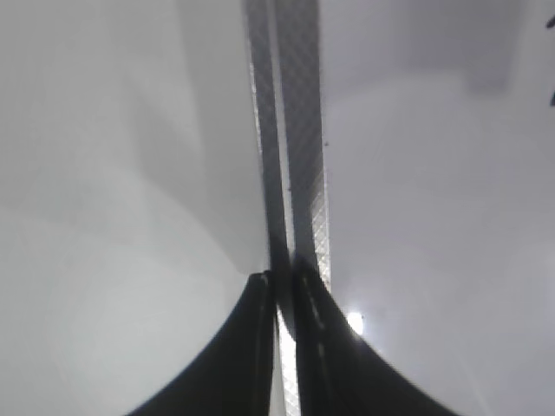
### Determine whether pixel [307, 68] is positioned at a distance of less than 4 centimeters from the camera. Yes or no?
No.

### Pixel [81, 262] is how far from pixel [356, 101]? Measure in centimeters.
Close to 9.8 centimeters.

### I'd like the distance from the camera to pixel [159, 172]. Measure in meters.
The camera is 0.125 meters from pixel [159, 172].

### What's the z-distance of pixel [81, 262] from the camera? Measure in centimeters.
Roughly 13.7 centimeters from the viewpoint.

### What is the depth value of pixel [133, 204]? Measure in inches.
Pixel [133, 204] sits about 5.1 inches away.

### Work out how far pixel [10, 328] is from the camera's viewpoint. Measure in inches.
It's roughly 5.6 inches from the lens.

